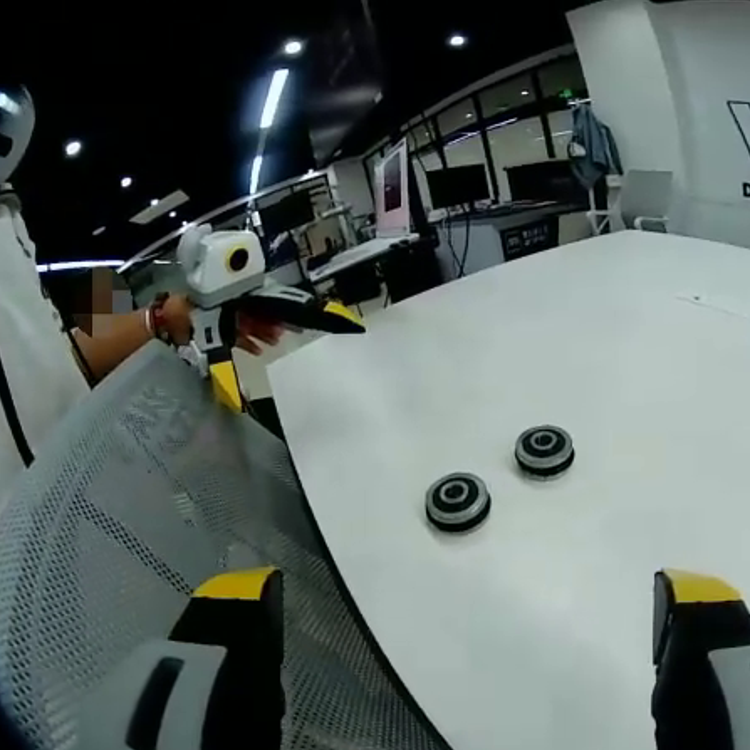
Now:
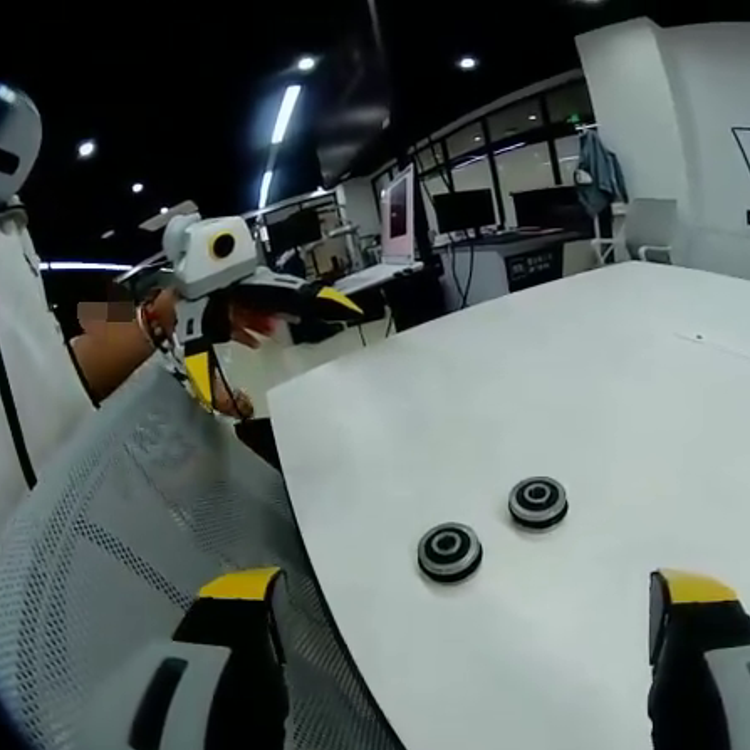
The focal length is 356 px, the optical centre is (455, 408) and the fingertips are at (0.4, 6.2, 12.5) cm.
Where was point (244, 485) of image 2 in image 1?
[248, 460]
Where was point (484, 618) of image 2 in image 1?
[494, 568]
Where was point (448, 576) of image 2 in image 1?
[456, 525]
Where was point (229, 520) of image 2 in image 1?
[233, 500]
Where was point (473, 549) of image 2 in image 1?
[482, 498]
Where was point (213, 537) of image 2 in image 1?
[219, 516]
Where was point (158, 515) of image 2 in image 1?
[159, 497]
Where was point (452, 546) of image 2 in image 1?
[459, 494]
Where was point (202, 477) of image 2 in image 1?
[205, 457]
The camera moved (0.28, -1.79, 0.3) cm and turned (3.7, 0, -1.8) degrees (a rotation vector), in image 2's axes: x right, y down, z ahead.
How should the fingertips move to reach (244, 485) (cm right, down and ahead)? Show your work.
Same point in image 1: (248, 460)
Lens distortion: too large to triangulate
Estimated depth ≈ 29.4 cm
Right of the camera ≈ -20.5 cm
Down from the camera ≈ 7.4 cm
From the fingertips = (right, down, depth) - fingertips = (-20.5, 7.4, 29.4) - (0.4, 6.2, 12.5) = (-20.9, 1.2, 16.9) cm
Would closing now pinch that exact spot? no
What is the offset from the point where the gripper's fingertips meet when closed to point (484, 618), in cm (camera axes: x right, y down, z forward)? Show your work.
Same point in image 1: (494, 568)
Lens distortion: too large to triangulate
Estimated depth ≈ 19.0 cm
Right of the camera ≈ 1.7 cm
Down from the camera ≈ 12.8 cm
From the fingertips = (right, down, depth) - fingertips = (1.7, 12.8, 19.0) - (0.4, 6.2, 12.5) = (1.3, 6.6, 6.5) cm
Would closing now pinch that exact spot? no
